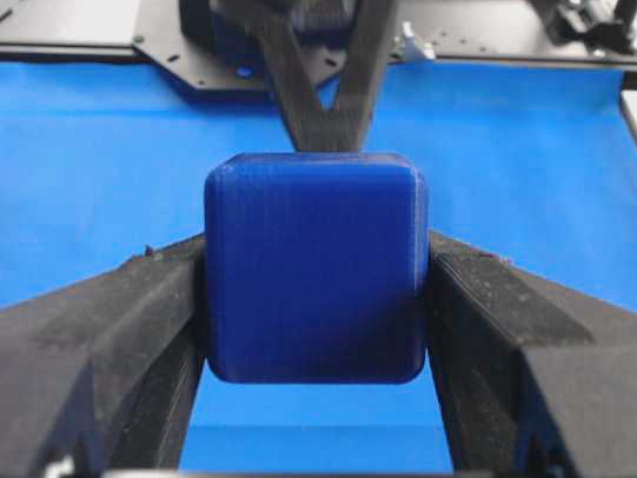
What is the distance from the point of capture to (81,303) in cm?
11.1

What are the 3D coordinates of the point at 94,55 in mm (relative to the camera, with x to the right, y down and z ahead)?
(-182, -149, 602)

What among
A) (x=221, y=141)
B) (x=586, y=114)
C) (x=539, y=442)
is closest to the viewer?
(x=539, y=442)

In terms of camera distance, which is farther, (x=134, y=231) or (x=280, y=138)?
(x=280, y=138)

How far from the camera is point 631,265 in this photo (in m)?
0.518

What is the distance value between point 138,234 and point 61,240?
0.050 metres

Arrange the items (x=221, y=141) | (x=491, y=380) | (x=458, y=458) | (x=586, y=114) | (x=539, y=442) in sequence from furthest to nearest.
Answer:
(x=586, y=114) → (x=221, y=141) → (x=458, y=458) → (x=491, y=380) → (x=539, y=442)

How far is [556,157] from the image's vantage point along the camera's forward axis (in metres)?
0.584

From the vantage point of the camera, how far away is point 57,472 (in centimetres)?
8.0

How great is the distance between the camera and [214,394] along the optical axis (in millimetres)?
434

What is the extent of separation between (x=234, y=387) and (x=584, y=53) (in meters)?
0.453

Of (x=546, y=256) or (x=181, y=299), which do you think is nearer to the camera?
(x=181, y=299)

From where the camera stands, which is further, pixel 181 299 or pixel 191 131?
pixel 191 131

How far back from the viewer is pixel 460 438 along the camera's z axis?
129 mm

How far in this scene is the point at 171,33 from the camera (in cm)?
60.9

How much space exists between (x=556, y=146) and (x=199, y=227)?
287 millimetres

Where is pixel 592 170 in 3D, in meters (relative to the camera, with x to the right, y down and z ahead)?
(0.210, -0.053, 0.576)

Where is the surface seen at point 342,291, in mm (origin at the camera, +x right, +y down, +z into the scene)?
(4, 9, 130)

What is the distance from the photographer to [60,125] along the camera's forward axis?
0.567 m

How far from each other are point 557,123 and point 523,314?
54.0 cm

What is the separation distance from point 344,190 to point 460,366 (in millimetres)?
38

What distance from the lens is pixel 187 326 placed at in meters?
0.142

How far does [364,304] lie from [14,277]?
40.2 cm
